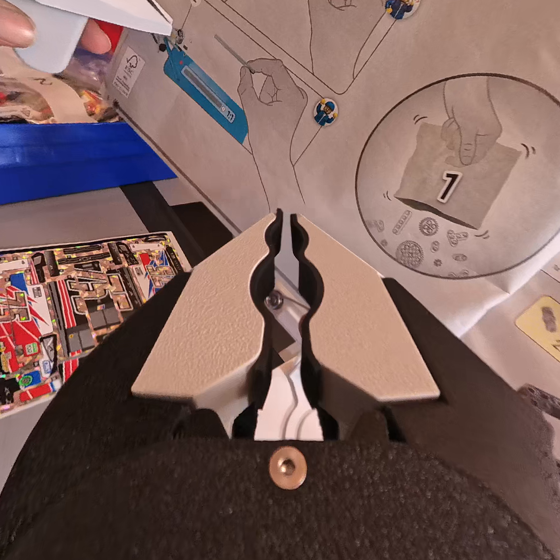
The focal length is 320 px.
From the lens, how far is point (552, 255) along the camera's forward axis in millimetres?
125

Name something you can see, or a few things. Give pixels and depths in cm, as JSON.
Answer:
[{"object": "blue bin", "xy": [32, 160], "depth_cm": 33.0}, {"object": "grey table", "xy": [32, 218], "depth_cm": 35.8}, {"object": "shiny sticker sheet", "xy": [45, 317], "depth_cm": 29.9}]

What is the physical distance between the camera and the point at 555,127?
111mm

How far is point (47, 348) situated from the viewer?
11.20 inches

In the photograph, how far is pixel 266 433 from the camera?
302 millimetres

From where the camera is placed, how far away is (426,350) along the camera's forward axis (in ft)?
0.244

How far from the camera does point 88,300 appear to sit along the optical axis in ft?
1.060

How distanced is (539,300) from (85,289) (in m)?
0.361

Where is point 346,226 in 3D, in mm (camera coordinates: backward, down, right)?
(-158, -29, 34)

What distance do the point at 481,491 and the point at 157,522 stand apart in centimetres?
4.7

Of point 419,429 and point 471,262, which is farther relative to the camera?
point 471,262

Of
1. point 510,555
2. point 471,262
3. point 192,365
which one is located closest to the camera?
point 510,555

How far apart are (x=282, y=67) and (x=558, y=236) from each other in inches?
5.63

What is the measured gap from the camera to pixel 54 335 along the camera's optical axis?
0.293m

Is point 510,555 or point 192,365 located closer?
point 510,555

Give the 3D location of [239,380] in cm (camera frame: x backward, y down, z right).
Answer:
(-7.1, 2.0, -0.8)

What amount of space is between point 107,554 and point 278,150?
0.157m

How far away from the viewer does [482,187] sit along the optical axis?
0.127 meters
